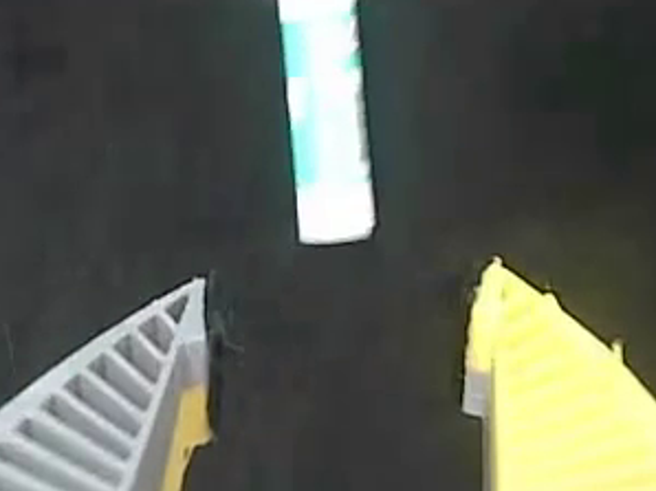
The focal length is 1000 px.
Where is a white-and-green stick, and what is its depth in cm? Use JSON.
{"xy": [322, 82], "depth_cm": 26.3}
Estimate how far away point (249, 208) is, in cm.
26.6
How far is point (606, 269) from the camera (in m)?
0.274
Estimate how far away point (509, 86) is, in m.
0.270
